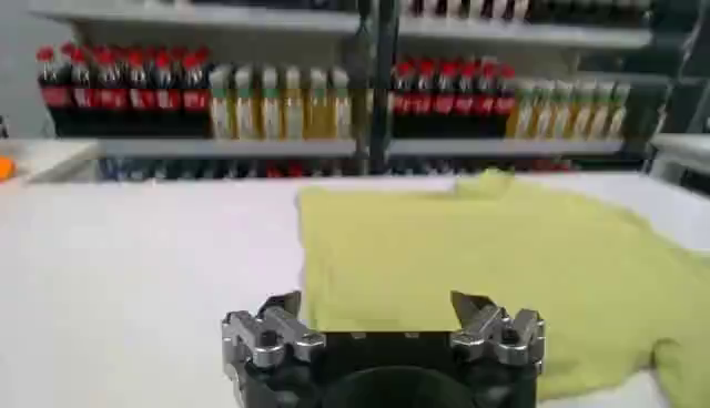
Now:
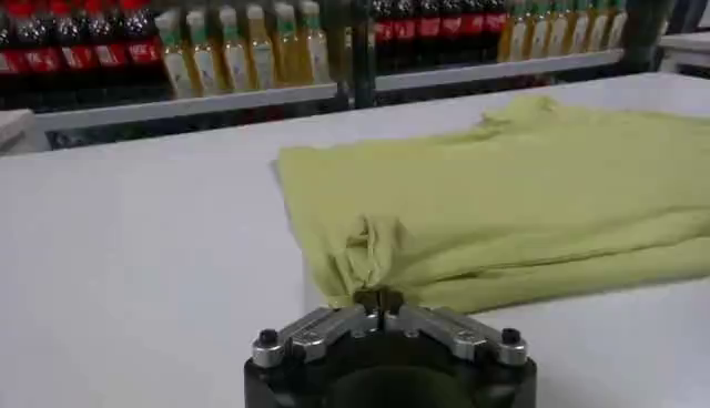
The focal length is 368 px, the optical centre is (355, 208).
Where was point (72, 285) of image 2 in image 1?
[131, 295]
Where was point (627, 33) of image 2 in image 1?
[626, 127]
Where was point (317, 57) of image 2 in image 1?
[342, 118]
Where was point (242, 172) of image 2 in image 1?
[261, 222]
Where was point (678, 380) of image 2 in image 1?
out of view
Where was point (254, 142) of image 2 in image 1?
[275, 197]
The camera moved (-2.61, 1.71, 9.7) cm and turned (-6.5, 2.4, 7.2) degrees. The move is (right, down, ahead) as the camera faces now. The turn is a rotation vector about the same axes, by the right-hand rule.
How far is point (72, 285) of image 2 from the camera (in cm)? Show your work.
Same point in image 1: (131, 295)
Lens distortion: small
Without the rotation = (131, 295) rotated by (6.5, -2.4, -7.2) degrees = (125, 282)
Disparity in x = 125 − 72 = 53 px
Pixels from centre = 125 − 355 = -230 px
Depth = (focal length × move right − pixels from centre × move ahead) / disparity = (368 × (-2.61) − (-230) × 9.7) / 53 = (-960.48 − (-2231)) / 53 = 1270.52 / 53 = 24.0 cm
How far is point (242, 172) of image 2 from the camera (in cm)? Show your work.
Same point in image 1: (261, 222)
Lens distortion: small
Without the rotation = (261, 222) rotated by (6.5, -2.4, -7.2) degrees = (244, 193)
Disparity in y = 193 − 172 = 21 px
Pixels from centre = 193 − 208 = -15 px
Depth = (focal length × move down − pixels from centre × move ahead) / disparity = (368 × 1.71 − (-15) × 9.7) / 21 = (629.28 − (-145.5)) / 21 = 774.78 / 21 = 36.9 cm
